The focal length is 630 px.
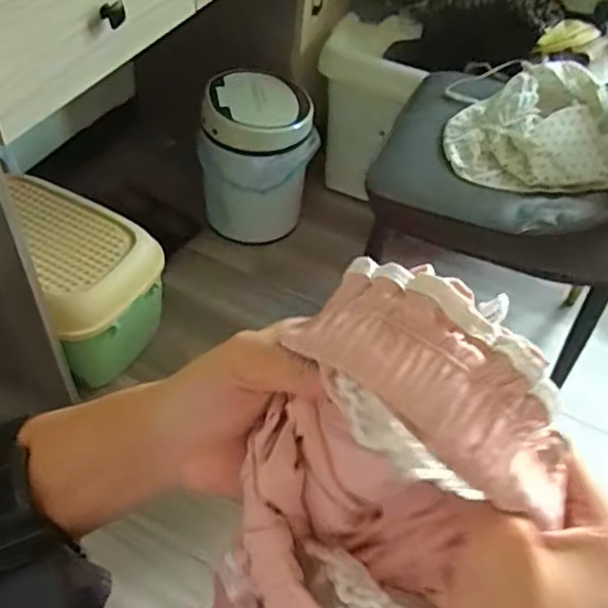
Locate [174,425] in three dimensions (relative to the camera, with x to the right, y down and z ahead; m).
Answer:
(-0.056, 0.053, 0.273)

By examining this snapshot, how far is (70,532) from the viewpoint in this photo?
29.5 centimetres

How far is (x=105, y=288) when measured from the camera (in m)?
1.083

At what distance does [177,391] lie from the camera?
0.273 metres

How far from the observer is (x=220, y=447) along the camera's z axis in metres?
0.272

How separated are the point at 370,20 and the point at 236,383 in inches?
54.96

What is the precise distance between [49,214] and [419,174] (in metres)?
0.669

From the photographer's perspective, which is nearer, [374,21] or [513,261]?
[513,261]

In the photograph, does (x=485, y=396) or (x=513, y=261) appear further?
(x=513, y=261)

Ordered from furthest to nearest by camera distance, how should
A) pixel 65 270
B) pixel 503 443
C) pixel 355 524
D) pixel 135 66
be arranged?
pixel 135 66 > pixel 65 270 > pixel 355 524 > pixel 503 443

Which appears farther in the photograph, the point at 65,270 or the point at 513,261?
the point at 65,270

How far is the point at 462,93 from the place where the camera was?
115.9 cm

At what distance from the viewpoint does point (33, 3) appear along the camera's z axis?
2.174ft

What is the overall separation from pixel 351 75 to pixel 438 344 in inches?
49.36

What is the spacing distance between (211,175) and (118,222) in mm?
305

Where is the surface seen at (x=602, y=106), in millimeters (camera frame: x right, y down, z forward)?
(487, -323, 1068)

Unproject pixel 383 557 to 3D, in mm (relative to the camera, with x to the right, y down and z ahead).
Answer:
(33, 106, 269)

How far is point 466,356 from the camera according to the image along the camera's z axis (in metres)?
0.244

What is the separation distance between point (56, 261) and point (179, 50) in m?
0.704

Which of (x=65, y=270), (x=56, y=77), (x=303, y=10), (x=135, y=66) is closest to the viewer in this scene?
(x=56, y=77)

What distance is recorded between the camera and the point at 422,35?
1381 millimetres

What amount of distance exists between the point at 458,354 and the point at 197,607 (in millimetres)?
919

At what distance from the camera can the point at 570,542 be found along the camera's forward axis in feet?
0.797
